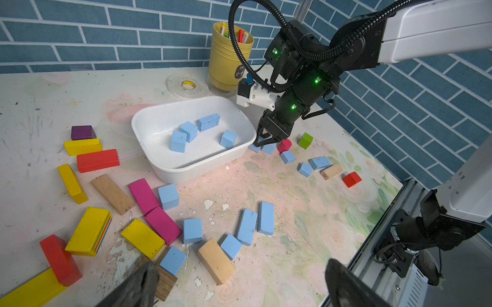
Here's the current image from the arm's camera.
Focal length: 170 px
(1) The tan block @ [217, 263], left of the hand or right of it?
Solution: Left.
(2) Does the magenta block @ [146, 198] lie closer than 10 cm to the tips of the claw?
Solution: No.
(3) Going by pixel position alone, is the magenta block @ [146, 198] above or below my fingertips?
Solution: Above.
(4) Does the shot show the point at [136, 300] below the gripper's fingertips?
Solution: Yes.
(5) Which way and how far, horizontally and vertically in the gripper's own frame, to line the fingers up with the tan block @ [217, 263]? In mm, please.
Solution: 34 mm to the left, 158 mm down.
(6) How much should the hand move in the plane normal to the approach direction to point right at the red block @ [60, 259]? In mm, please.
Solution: 225 mm to the left, 108 mm down.
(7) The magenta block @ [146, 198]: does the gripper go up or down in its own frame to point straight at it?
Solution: Down.
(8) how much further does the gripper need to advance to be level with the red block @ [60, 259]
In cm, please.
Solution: 7.9 cm.
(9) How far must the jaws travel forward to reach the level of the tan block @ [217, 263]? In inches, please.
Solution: 4.3 in.
